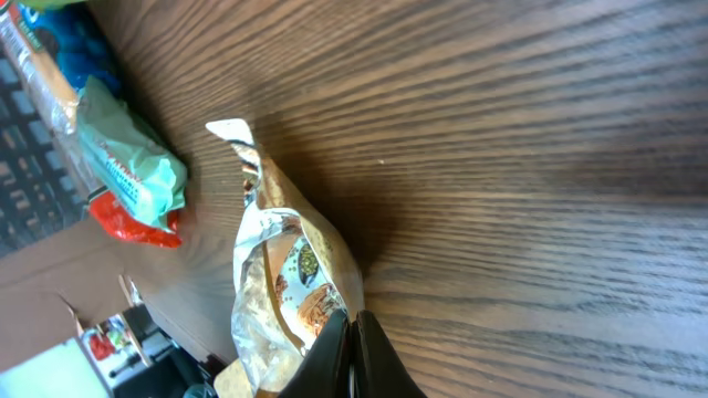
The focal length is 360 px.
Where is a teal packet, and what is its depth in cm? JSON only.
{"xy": [141, 171], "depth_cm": 24.7}
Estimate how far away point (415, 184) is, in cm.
12.9
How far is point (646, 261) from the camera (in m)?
0.09
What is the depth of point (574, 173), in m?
0.09
